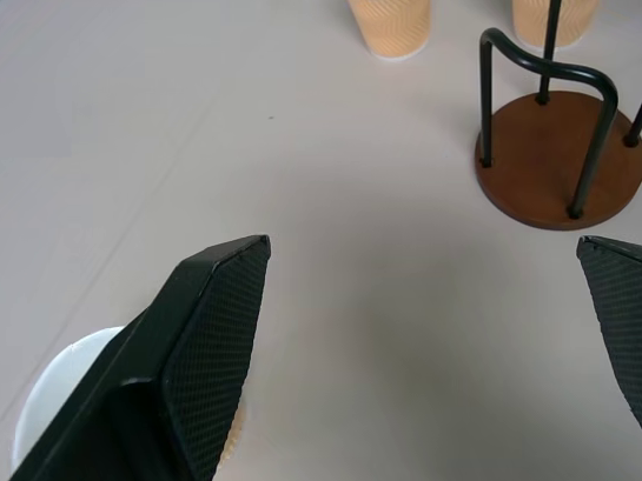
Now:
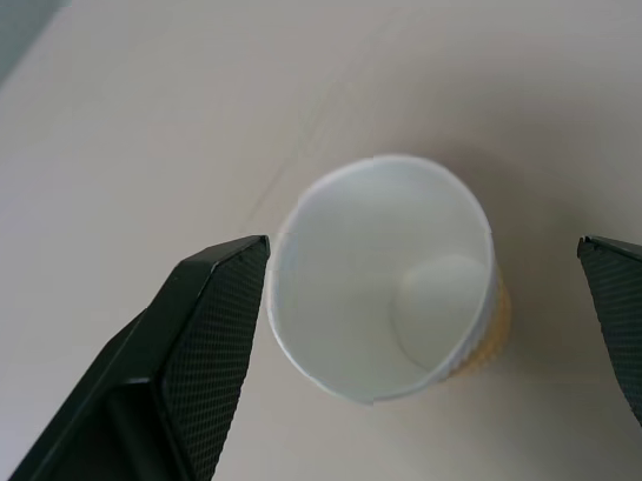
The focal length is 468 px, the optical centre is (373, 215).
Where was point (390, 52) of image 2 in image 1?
[163, 223]
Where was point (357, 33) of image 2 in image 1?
[137, 208]
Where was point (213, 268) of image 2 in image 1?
on the gripper
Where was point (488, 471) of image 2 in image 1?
out of view
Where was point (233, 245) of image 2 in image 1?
on the gripper
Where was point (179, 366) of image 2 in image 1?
on the gripper
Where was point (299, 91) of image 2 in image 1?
[88, 257]
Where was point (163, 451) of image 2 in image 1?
on the gripper
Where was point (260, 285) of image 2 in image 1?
on the gripper
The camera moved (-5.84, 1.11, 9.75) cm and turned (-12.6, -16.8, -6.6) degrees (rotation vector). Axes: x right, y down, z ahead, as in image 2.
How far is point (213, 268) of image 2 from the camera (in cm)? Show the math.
Match in image 1: it moves with the camera, so can't triangulate
Depth by eye ~ 7.3 cm
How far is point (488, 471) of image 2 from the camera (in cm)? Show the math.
Match in image 1: out of view, so can't triangulate
Depth by eye ~ 16.8 cm
